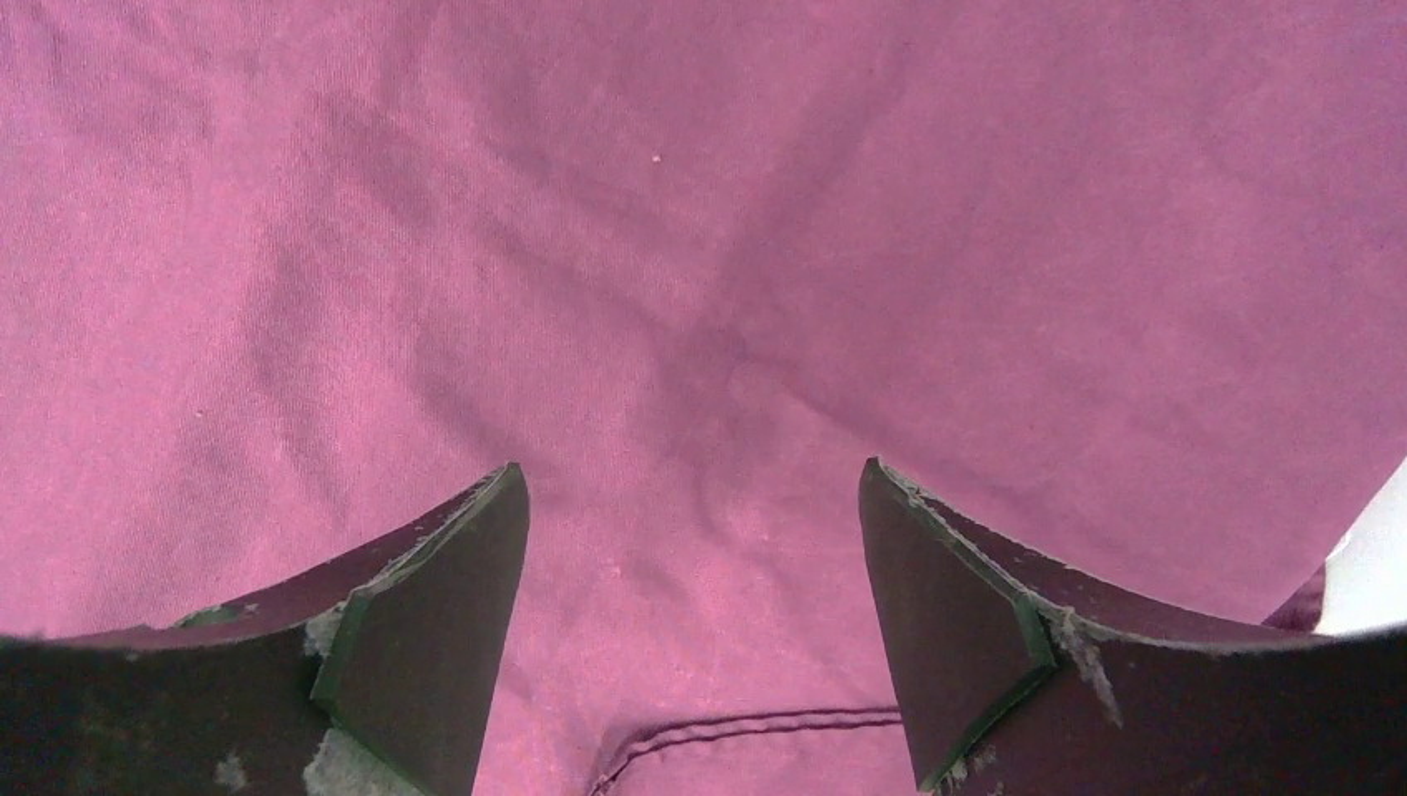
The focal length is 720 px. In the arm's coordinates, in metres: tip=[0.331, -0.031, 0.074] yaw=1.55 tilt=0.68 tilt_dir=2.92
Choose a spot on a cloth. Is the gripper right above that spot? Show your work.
Cloth: pixel (691, 249)
Spot straight below the gripper: (659, 407)
Gap right in the picture ≈ 0.009 m
Gap up in the picture ≈ 0.046 m
Picture right, in the arm's axes = (cos(yaw), sin(yaw)) = (cos(1.55), sin(1.55)) = (0.021, 1.000)
Picture up, in the arm's axes = (-sin(yaw), cos(yaw)) = (-1.000, 0.021)
Move = gap right * picture right + gap up * picture up = 0.009 * (0.021, 1.000) + 0.046 * (-1.000, 0.021) = (-0.046, 0.010) m
Goal = tip + move = (0.331, -0.031) + (-0.046, 0.010) = (0.285, -0.021) m
Length of the move = sqrt((-0.046)^2 + 0.010^2) = 0.047 m
Lined up (within 0.02 m)? 0.047 >= 0.02, so no
